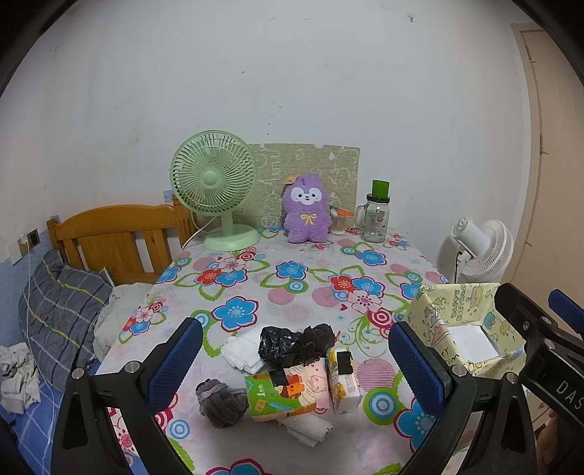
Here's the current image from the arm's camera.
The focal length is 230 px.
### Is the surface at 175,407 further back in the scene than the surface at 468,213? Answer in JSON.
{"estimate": false}

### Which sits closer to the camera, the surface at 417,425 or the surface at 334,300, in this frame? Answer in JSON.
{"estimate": "surface at 417,425"}

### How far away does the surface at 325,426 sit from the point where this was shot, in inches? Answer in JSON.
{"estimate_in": 7.4}

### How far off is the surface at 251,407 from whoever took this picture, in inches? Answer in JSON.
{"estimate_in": 7.6}

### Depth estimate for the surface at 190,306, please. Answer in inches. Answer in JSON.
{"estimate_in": 15.3}

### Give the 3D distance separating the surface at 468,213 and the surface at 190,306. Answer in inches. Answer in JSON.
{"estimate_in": 42.9}

